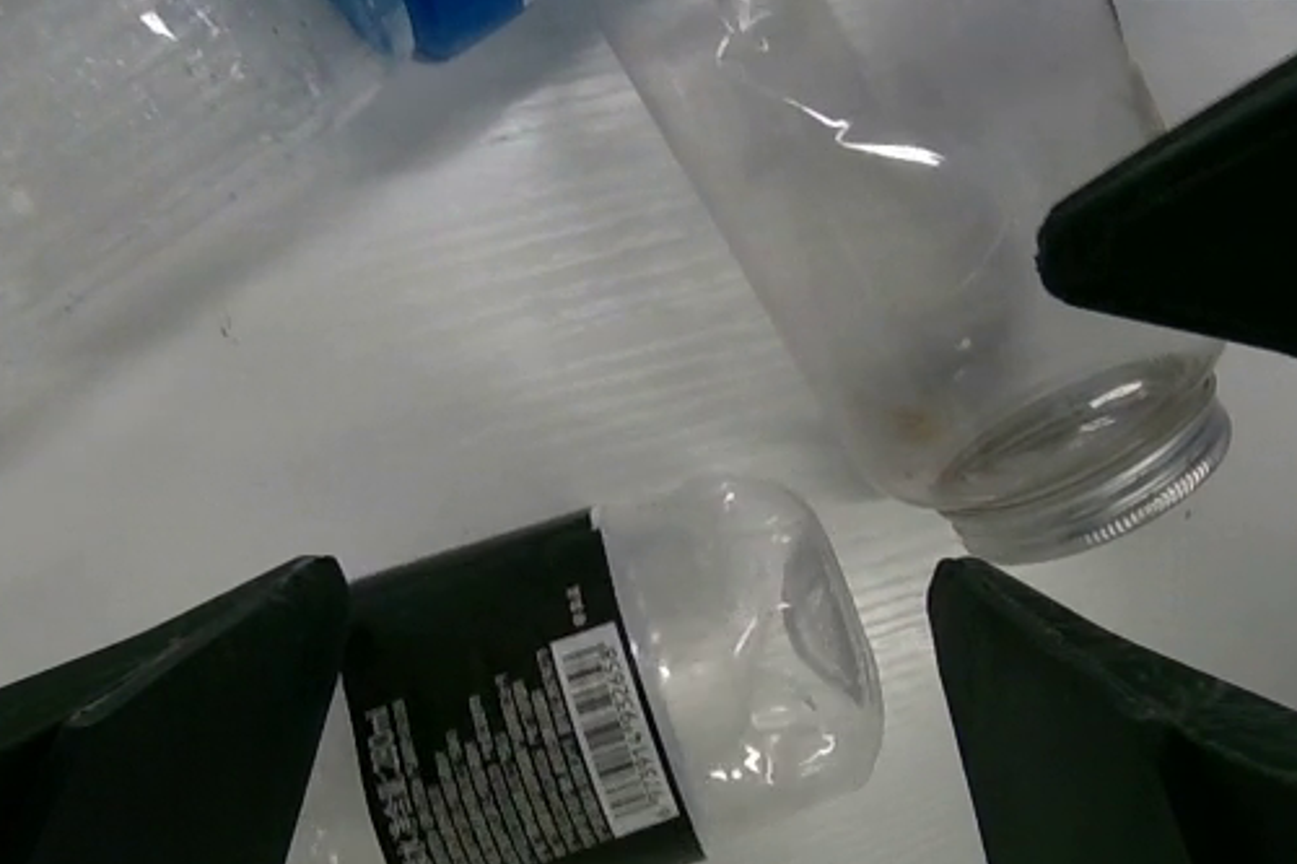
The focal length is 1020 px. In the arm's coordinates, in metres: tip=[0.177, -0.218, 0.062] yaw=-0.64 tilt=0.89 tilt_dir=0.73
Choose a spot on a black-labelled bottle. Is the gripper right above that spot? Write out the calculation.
Black-labelled bottle: pixel (590, 740)
Spot straight below the gripper: (634, 576)
Gap right in the picture ≈ -0.008 m
Gap up in the picture ≈ -0.021 m
Picture right, in the arm's axes = (cos(yaw), sin(yaw)) = (cos(-0.64), sin(-0.64)) = (0.802, -0.597)
Picture up, in the arm's axes = (-sin(yaw), cos(yaw)) = (0.597, 0.802)
Move = gap right × picture right + gap up × picture up = -0.008 × (0.802, -0.597) + (-0.021) × (0.597, 0.802) = (-0.019, -0.012) m
Goal = tip + move = (0.177, -0.218) + (-0.019, -0.012) = (0.158, -0.230) m
Distance to move = √((-0.019)² + (-0.012)²) = 0.022 m
Lined up (within 0.02 m)? 0.022 ≥ 0.02, so no
